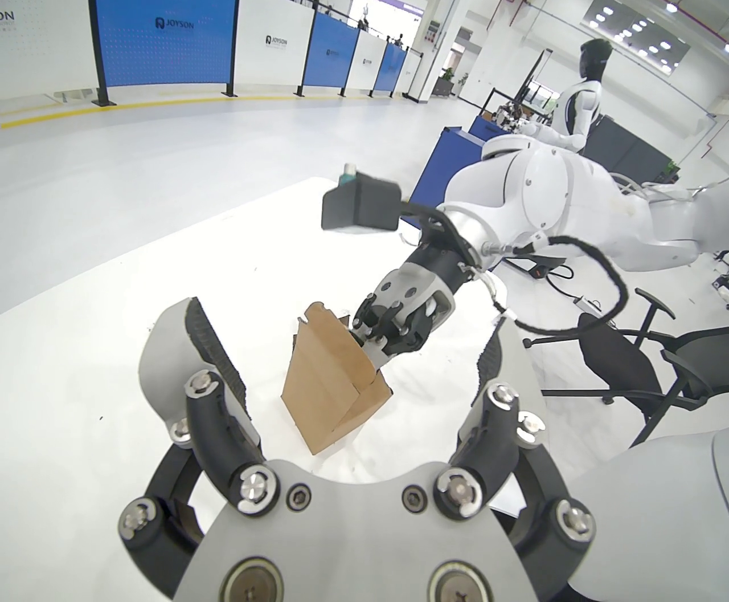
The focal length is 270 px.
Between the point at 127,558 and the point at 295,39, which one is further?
the point at 295,39

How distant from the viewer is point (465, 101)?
5674mm

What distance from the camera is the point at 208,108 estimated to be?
8.270ft

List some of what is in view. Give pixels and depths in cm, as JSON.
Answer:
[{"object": "carton", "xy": [330, 380], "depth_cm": 21.8}]

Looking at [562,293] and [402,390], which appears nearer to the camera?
[402,390]

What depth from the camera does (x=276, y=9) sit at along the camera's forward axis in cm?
279.4

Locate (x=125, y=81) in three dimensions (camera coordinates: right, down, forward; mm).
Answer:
(-1938, -1913, 2090)

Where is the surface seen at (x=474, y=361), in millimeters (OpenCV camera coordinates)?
(211, 93, 479)

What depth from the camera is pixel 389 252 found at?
0.618 meters

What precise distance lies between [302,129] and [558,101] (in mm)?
2389

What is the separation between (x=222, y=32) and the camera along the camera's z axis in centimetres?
249.8

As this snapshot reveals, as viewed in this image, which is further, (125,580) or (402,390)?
(402,390)

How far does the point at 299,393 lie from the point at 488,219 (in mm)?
236

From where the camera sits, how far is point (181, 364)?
0.084 metres

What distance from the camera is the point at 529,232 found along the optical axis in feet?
0.813

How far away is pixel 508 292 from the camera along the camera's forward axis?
2.056 metres

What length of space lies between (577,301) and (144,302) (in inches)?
119.26

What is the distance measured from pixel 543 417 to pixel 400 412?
0.306 m
